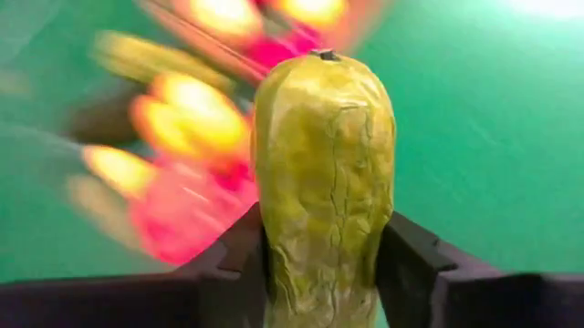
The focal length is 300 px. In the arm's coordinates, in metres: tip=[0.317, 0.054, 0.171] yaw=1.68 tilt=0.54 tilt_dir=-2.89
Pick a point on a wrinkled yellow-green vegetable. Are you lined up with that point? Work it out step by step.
Wrinkled yellow-green vegetable: at (324, 164)
Where the gripper would land: (326, 214)
Offset right in the image ≈ -0.001 m
Offset up in the image ≈ 0.012 m
Image right, in the arm's axes = (cos(yaw), sin(yaw)) = (cos(1.68), sin(1.68)) = (-0.109, 0.994)
Image up, in the arm's axes = (-sin(yaw), cos(yaw)) = (-0.994, -0.109)
Move = offset right × image right + offset up × image up = -0.001 × (-0.109, 0.994) + 0.012 × (-0.994, -0.109) = (-0.012, -0.002) m
New position = tip + move = (0.317, 0.054) + (-0.012, -0.002) = (0.305, 0.052) m
Distance to move = √((-0.012)² + (-0.002)²) = 0.012 m
Lined up (within 0.02 m)? 0.012 < 0.02, so yes
